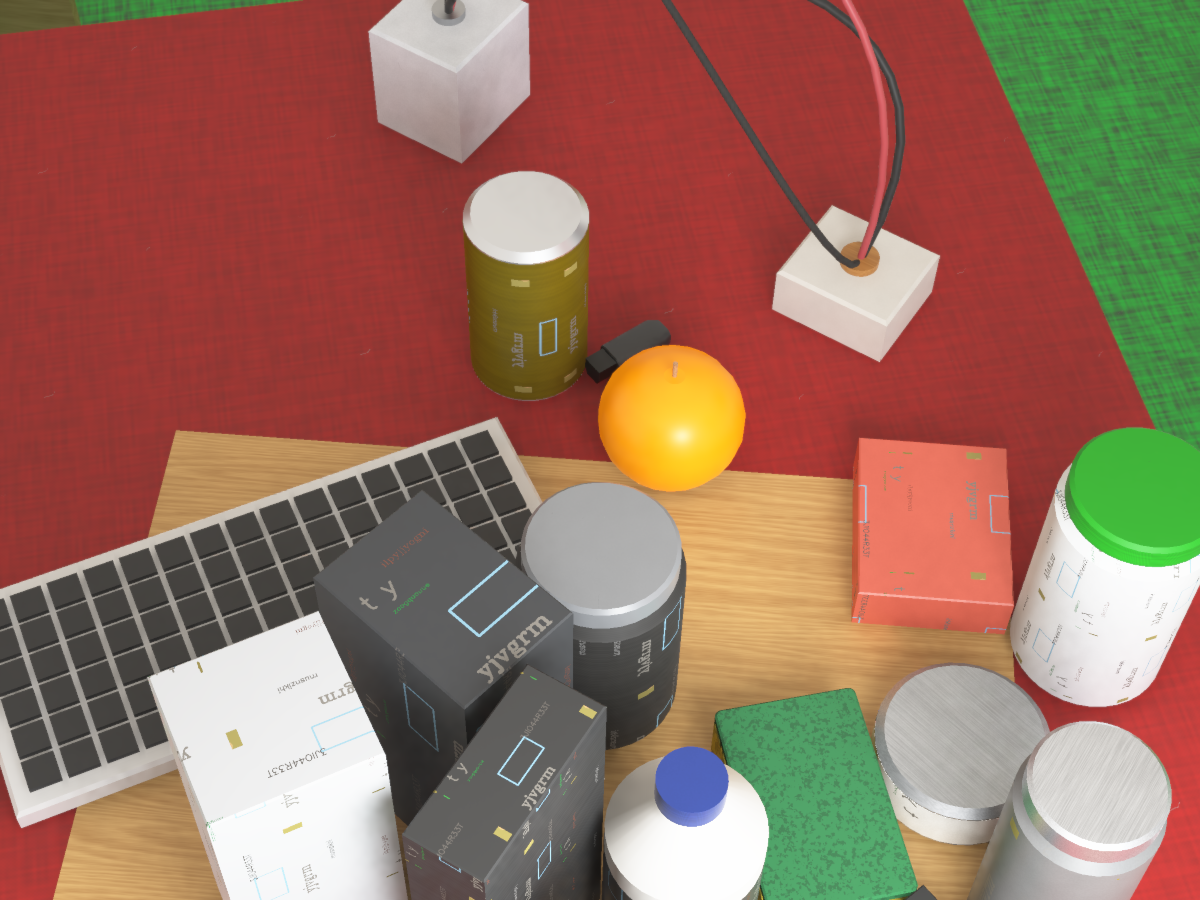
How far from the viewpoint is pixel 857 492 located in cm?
104.0

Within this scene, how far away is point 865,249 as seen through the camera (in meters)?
1.110

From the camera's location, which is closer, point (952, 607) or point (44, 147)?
point (952, 607)

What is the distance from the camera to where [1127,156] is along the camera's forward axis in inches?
98.71

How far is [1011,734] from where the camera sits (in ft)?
3.090

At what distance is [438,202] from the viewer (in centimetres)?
119.4

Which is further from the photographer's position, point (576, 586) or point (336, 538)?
point (336, 538)

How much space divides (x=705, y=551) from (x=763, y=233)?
234mm

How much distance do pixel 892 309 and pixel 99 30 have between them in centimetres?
55.7

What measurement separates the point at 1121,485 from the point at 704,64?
30.5 centimetres

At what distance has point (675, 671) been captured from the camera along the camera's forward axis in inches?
37.69

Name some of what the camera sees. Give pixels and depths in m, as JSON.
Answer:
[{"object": "box", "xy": [283, 769], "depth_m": 0.746}]

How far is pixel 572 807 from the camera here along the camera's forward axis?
31.55 inches

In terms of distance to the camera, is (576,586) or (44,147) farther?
(44,147)

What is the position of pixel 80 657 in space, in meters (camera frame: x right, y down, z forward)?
(-0.259, 0.103, 0.981)

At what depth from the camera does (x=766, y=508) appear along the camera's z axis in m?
1.062

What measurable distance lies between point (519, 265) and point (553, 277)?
2.2cm

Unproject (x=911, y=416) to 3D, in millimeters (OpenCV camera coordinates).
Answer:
(174, -19, 1101)
